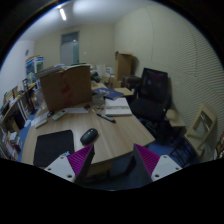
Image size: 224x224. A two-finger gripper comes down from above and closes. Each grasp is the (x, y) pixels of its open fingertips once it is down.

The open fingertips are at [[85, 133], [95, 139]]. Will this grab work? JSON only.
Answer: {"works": true}

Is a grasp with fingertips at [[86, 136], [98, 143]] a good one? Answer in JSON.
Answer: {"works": false, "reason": "finger_hits_object"}

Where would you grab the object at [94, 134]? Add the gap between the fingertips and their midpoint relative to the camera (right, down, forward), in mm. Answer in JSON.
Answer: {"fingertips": [[77, 139], [93, 143]], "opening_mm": 90, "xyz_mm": [-128, 142, 385]}

